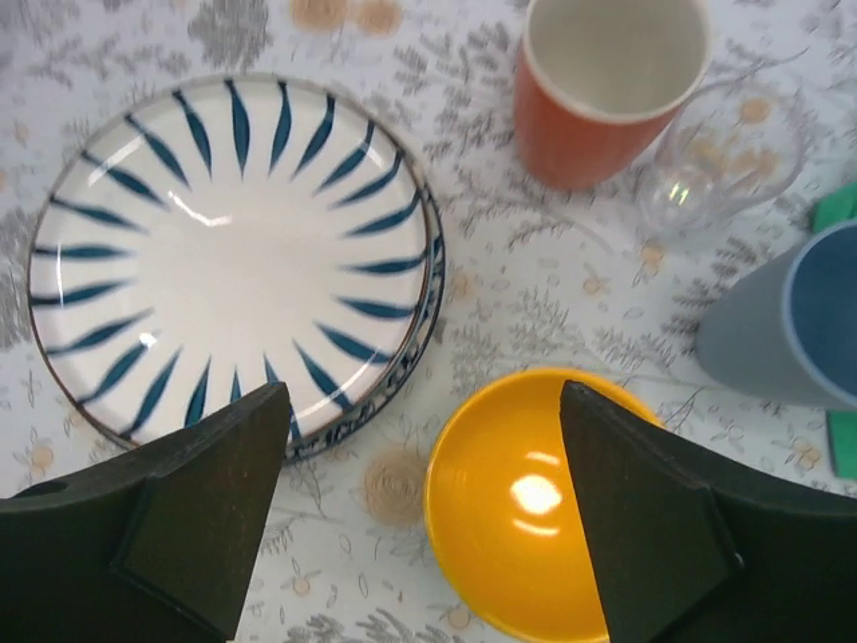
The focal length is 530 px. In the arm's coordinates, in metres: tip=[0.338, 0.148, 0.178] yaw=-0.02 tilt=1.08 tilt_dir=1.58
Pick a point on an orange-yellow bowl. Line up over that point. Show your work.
Orange-yellow bowl: at (504, 528)
Where the gripper would land: (439, 415)
Gap right in the picture ≈ 0.033 m
Gap up in the picture ≈ -0.057 m
Picture right, in the arm's axes = (cos(yaw), sin(yaw)) = (cos(-0.02), sin(-0.02)) = (1.000, -0.020)
Picture up, in the arm's axes = (-sin(yaw), cos(yaw)) = (0.020, 1.000)
Move = gap right * picture right + gap up * picture up = 0.033 * (1.000, -0.020) + (-0.057) * (0.020, 1.000) = (0.032, -0.058) m
Goal = tip + move = (0.338, 0.148) + (0.032, -0.058) = (0.370, 0.090) m
Length of the move = sqrt(0.032^2 + (-0.058)^2) = 0.066 m
Already lined up (within 0.02 m)? 0.066 >= 0.02, so no
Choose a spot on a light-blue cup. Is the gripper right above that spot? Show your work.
Light-blue cup: at (778, 338)
Where the gripper would land: (439, 415)
Gap right in the picture ≈ 0.138 m
Gap up in the picture ≈ 0.028 m
Picture right, in the arm's axes = (cos(yaw), sin(yaw)) = (cos(-0.02), sin(-0.02)) = (1.000, -0.020)
Picture up, in the arm's axes = (-sin(yaw), cos(yaw)) = (0.020, 1.000)
Move = gap right * picture right + gap up * picture up = 0.138 * (1.000, -0.020) + 0.028 * (0.020, 1.000) = (0.139, 0.025) m
Goal = tip + move = (0.338, 0.148) + (0.139, 0.025) = (0.477, 0.173) m
Length of the move = sqrt(0.139^2 + 0.025^2) = 0.141 m
Lined up (within 0.02 m)? 0.141 >= 0.02, so no
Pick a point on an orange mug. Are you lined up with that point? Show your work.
Orange mug: at (608, 67)
Where the gripper would land: (439, 415)
Gap right in the picture ≈ 0.089 m
Gap up in the picture ≈ 0.176 m
Picture right, in the arm's axes = (cos(yaw), sin(yaw)) = (cos(-0.02), sin(-0.02)) = (1.000, -0.020)
Picture up, in the arm's axes = (-sin(yaw), cos(yaw)) = (0.020, 1.000)
Move = gap right * picture right + gap up * picture up = 0.089 * (1.000, -0.020) + 0.176 * (0.020, 1.000) = (0.093, 0.174) m
Goal = tip + move = (0.338, 0.148) + (0.093, 0.174) = (0.431, 0.322) m
Length of the move = sqrt(0.093^2 + 0.174^2) = 0.197 m
Lined up (within 0.02 m)? 0.197 >= 0.02, so no
